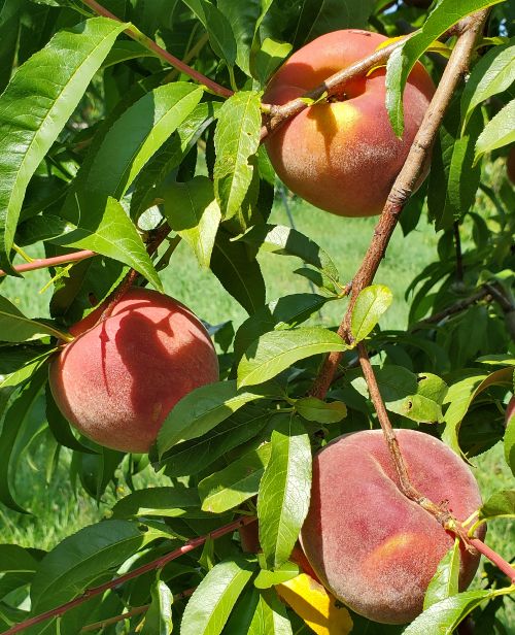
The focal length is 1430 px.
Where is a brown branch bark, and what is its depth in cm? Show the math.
Position in the image: (407, 184)
Opposite edges: (314, 394), (484, 10)
Size in the image = √((484 − 314)² + (394 − 10)²) = 420 px
Real size ≈ 17.5 cm
Depth = focal length × real size ÷ size in the image = 1430 × 17.5 ÷ 420 = 59.6 cm
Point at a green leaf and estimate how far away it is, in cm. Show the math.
Position in the image: (284, 491)
Opposite edges: (274, 567), (293, 414)
Size in the image = √((293 − 274)² + (567 − 414)²) = 154 px
Real size ≈ 6.1 cm
Depth = focal length × real size ÷ size in the image = 1430 × 6.1 ÷ 154 = 56.6 cm
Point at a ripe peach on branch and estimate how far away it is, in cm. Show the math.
Position in the image: (132, 368)
Opposite edges: (70, 422), (194, 314)
Size in the image = √((194 − 70)² + (422 − 314)²) = 164 px
Real size ≈ 7.1 cm
Depth = focal length × real size ÷ size in the image = 1430 × 7.1 ÷ 164 = 61.9 cm
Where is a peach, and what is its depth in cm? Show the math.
Position in the image: (383, 521)
Opposite edges: (367, 615), (402, 430)
Size in the image = √((402 − 367)² + (615 − 430)²) = 188 px
Real size ≈ 7.4 cm
Depth = focal length × real size ÷ size in the image = 1430 × 7.4 ÷ 188 = 56.3 cm
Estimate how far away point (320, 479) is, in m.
0.578
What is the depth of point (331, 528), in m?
0.564
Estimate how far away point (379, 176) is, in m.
0.607
